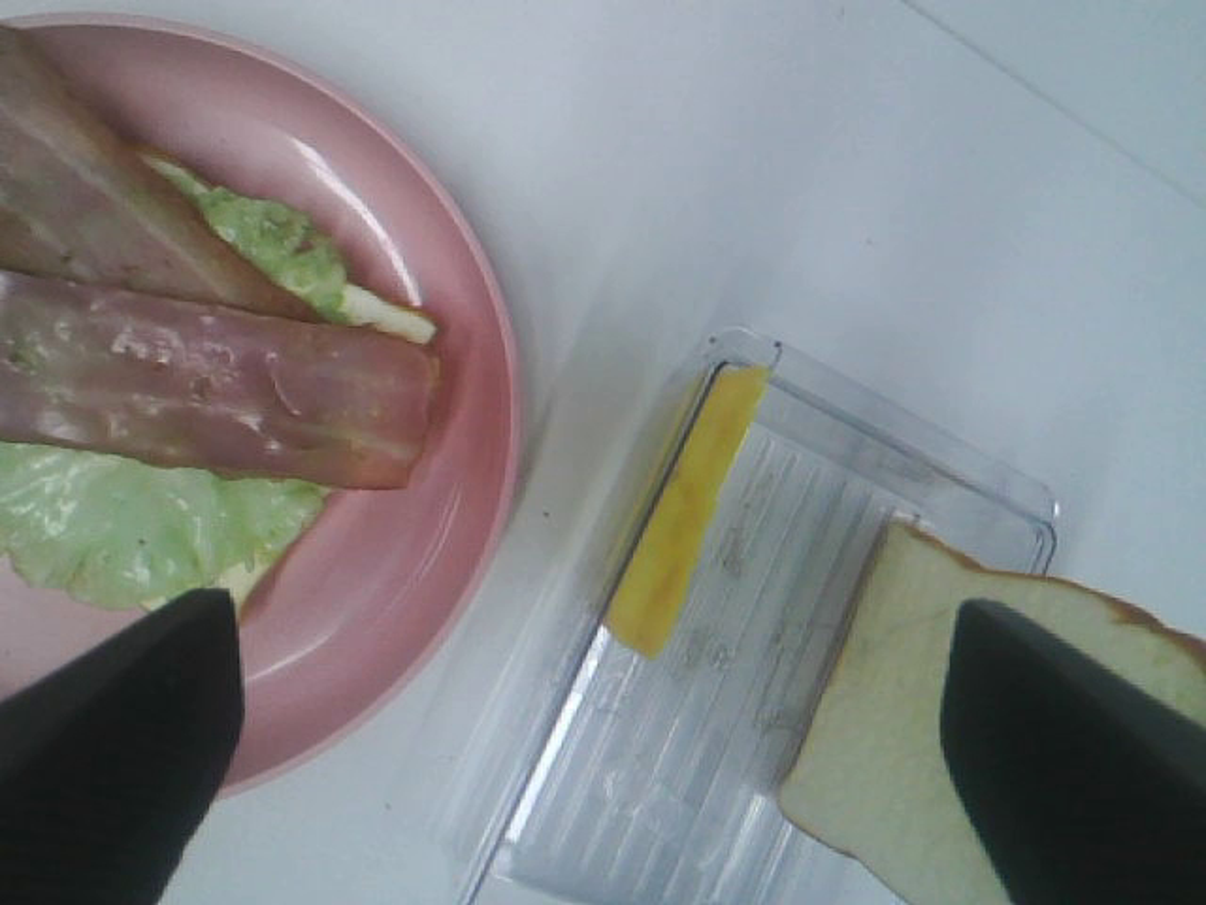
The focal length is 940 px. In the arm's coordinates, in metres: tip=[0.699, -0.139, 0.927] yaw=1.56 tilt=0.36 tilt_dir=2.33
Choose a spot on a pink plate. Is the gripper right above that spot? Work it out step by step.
Pink plate: at (370, 589)
Going straight down, the gripper lands at: (441, 458)
Offset right in the picture ≈ -0.022 m
Offset up in the picture ≈ -0.039 m
Picture right, in the arm's axes = (cos(yaw), sin(yaw)) = (cos(1.56), sin(1.56)) = (0.011, 1.000)
Picture up, in the arm's axes = (-sin(yaw), cos(yaw)) = (-1.000, 0.011)
Move = offset right × picture right + offset up × picture up = -0.022 × (0.011, 1.000) + (-0.039) × (-1.000, 0.011) = (0.039, -0.022) m
Target = tip + move = (0.699, -0.139) + (0.039, -0.022) = (0.738, -0.161) m
Length of the move = √(0.039² + (-0.022)²) = 0.045 m
Lined up (within 0.02 m)? 0.045 ≥ 0.02, so no
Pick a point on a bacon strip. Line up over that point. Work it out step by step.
Bacon strip: at (153, 378)
Going straight down, the gripper lands at: (441, 458)
Offset right in the picture ≈ -0.075 m
Offset up in the picture ≈ 0.026 m
Picture right, in the arm's axes = (cos(yaw), sin(yaw)) = (cos(1.56), sin(1.56)) = (0.011, 1.000)
Picture up, in the arm's axes = (-sin(yaw), cos(yaw)) = (-1.000, 0.011)
Move = offset right × picture right + offset up × picture up = -0.075 × (0.011, 1.000) + 0.026 × (-1.000, 0.011) = (-0.027, -0.075) m
Target = tip + move = (0.699, -0.139) + (-0.027, -0.075) = (0.672, -0.214) m
Length of the move = √((-0.027)² + (-0.075)²) = 0.080 m
Already lined up (within 0.02 m)? 0.080 ≥ 0.02, so no
